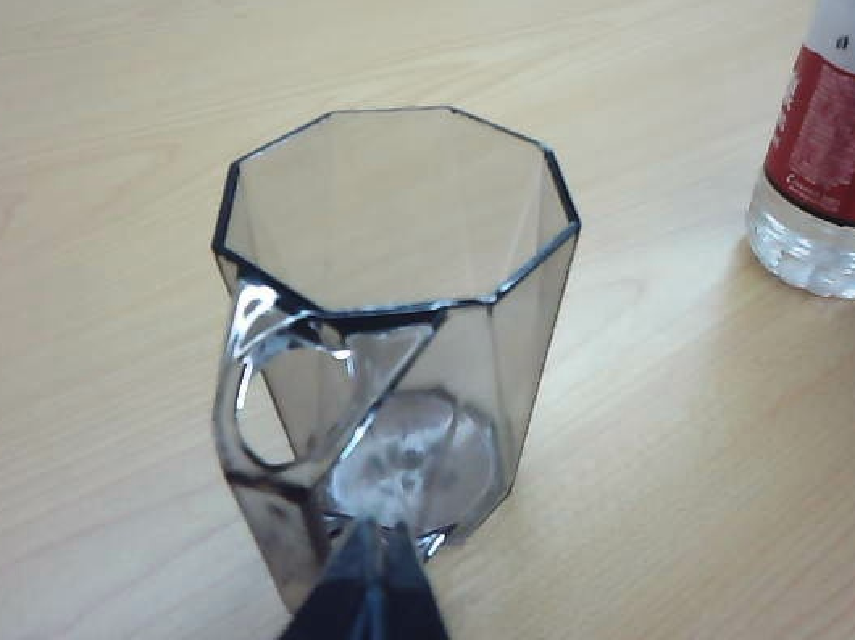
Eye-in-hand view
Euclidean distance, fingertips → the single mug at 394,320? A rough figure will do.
Around 5 centimetres.
